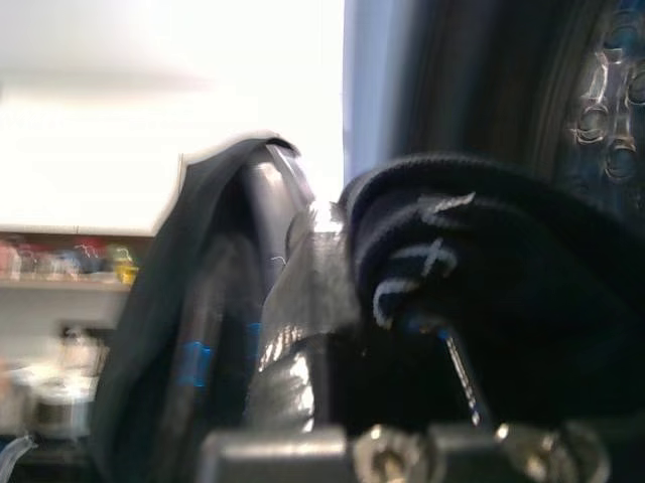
Euclidean the surface at (286, 443)–the surface at (330, 464) ... 0.2 in
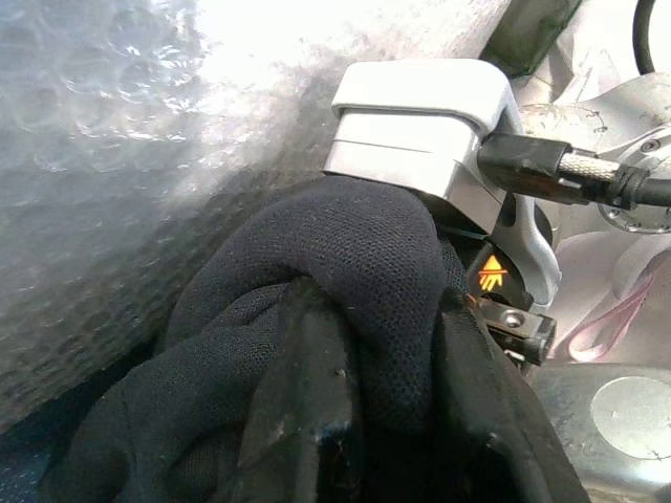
Euclidean the surface at (48, 367)–the surface at (479, 379) ... 5.1 in
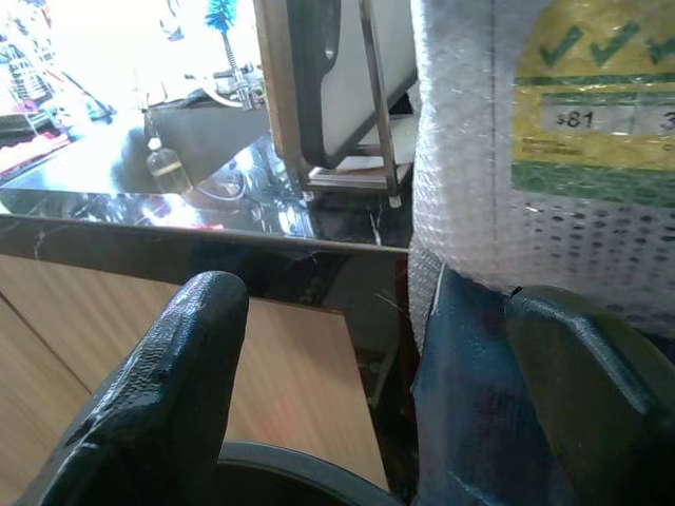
Euclidean the surface at (593, 191)–the surface at (468, 278) ... 4.0 in
